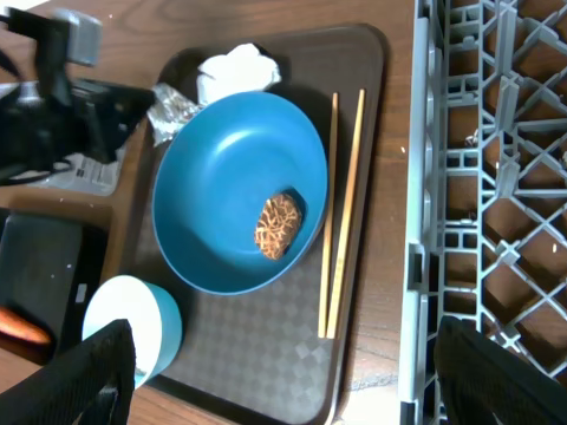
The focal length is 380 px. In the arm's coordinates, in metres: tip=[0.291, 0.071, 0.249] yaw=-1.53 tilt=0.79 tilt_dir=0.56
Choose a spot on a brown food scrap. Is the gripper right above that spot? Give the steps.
Brown food scrap: at (277, 228)
Spot straight below the gripper: (406, 322)
Gap right in the picture: about -0.129 m
Gap up in the picture: about 0.080 m
Picture right, in the arm's axes = (cos(yaw), sin(yaw)) = (cos(-1.53), sin(-1.53)) = (0.041, -0.999)
Picture up, in the arm's axes = (-sin(yaw), cos(yaw)) = (0.999, 0.041)
Move = gap right * picture right + gap up * picture up = -0.129 * (0.041, -0.999) + 0.080 * (0.999, 0.041) = (0.075, 0.132) m
Goal = tip + move = (0.291, 0.071) + (0.075, 0.132) = (0.366, 0.203) m
Distance to move = sqrt(0.075^2 + 0.132^2) = 0.152 m
Lined up (within 0.02 m)? 0.152 >= 0.02, so no
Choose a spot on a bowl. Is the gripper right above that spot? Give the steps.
Bowl: at (246, 155)
Spot straight below the gripper: (406, 322)
Gap right in the picture: about -0.180 m
Gap up in the picture: about 0.170 m
Picture right, in the arm's axes = (cos(yaw), sin(yaw)) = (cos(-1.53), sin(-1.53)) = (0.041, -0.999)
Picture up, in the arm's axes = (-sin(yaw), cos(yaw)) = (0.999, 0.041)
Move = gap right * picture right + gap up * picture up = -0.180 * (0.041, -0.999) + 0.170 * (0.999, 0.041) = (0.162, 0.187) m
Goal = tip + move = (0.291, 0.071) + (0.162, 0.187) = (0.453, 0.258) m
Distance to move = sqrt(0.162^2 + 0.187^2) = 0.247 m
Lined up (within 0.02 m)? 0.247 >= 0.02, so no
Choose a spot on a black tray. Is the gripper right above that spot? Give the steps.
Black tray: at (253, 370)
Spot straight below the gripper: (406, 322)
Gap right in the picture: about -0.168 m
Gap up in the picture: about -0.056 m
Picture right, in the arm's axes = (cos(yaw), sin(yaw)) = (cos(-1.53), sin(-1.53)) = (0.041, -0.999)
Picture up, in the arm's axes = (-sin(yaw), cos(yaw)) = (0.999, 0.041)
Move = gap right * picture right + gap up * picture up = -0.168 * (0.041, -0.999) + (-0.056) * (0.999, 0.041) = (-0.063, 0.166) m
Goal = tip + move = (0.291, 0.071) + (-0.063, 0.166) = (0.228, 0.237) m
Distance to move = sqrt((-0.063)^2 + 0.166^2) = 0.178 m
Lined up (within 0.02 m)? 0.178 >= 0.02, so no
